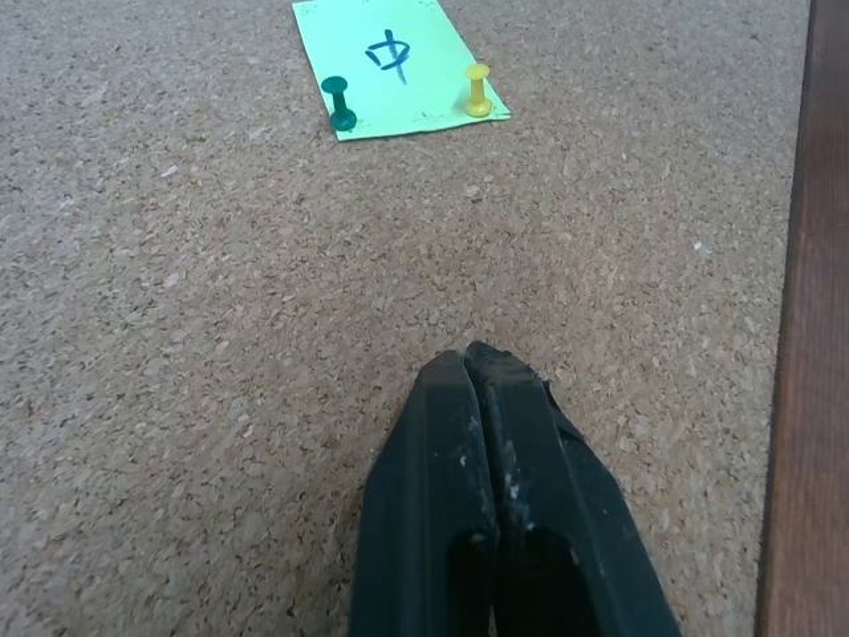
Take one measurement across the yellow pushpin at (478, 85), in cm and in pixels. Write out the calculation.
True span ≈ 1.4 cm
Edge pixels: (478, 64), (478, 117)
Span in the image = 117 − 64 = 53 px
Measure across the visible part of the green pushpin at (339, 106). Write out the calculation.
True span ≈ 1.4 cm
Edge pixels: (332, 77), (346, 130)
Span in the image = √((346 − 332)² + (130 − 77)²) = 55 px
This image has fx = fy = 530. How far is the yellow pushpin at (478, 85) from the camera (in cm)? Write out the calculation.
Distance from the camera = focal length × true span ÷ span in the image = 530 × 1.4 ÷ 53 = 14.0 cm
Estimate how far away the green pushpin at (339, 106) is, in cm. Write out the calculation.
Distance from the camera = focal length × true span ÷ span in the image = 530 × 1.4 ÷ 55 = 13.5 cm
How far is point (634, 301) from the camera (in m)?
0.117
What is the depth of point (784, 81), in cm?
17.3
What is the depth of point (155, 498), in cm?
8.8
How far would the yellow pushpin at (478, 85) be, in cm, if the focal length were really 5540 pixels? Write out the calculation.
Distance from the camera = focal length × true span ÷ span in the image = 5540 × 1.4 ÷ 53 = 146.3 cm
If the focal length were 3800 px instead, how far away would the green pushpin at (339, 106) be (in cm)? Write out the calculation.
Distance from the camera = focal length × true span ÷ span in the image = 3800 × 1.4 ÷ 55 = 96.7 cm
